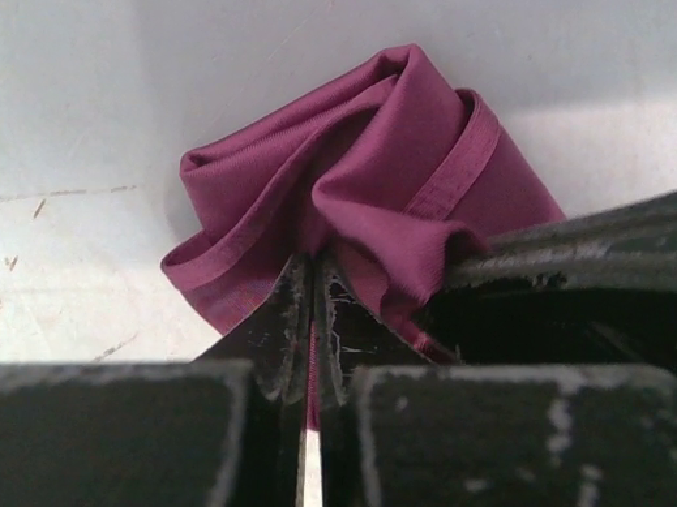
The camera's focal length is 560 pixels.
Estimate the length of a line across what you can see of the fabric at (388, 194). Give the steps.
True size ≈ 9.1 cm
Edges: (208, 321), (496, 119)
Size in the image = √((496 − 208)² + (321 − 119)²) = 352 px
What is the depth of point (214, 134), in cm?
14.8
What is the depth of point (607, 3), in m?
0.137
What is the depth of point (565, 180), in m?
0.150
